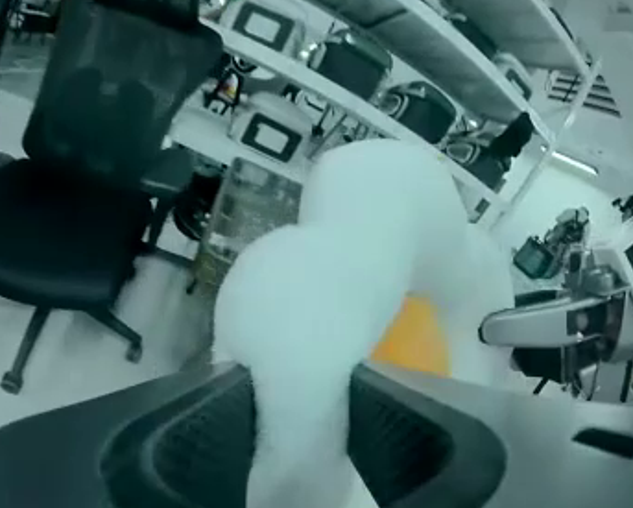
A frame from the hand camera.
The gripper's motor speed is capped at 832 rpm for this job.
Find the depth of the spot at pixel (63, 370). Around 61.9 cm.
Is the spot at pixel (467, 4) nearer the camera than the black chair at (82, 178), or is it the reverse? Going with the black chair at (82, 178).
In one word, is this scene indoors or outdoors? Indoors
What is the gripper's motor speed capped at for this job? The motor speed is capped at 832 rpm.
what is distance of the spot at pixel (349, 60) to the camera 89.5 cm from the camera.
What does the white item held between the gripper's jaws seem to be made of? It seems to be made of soft, fuzzy plush fabric.
The black chair at (82, 178) is how far from the spot at pixel (250, 135)? They're about 61.0 cm apart.
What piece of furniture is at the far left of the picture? A black office chair
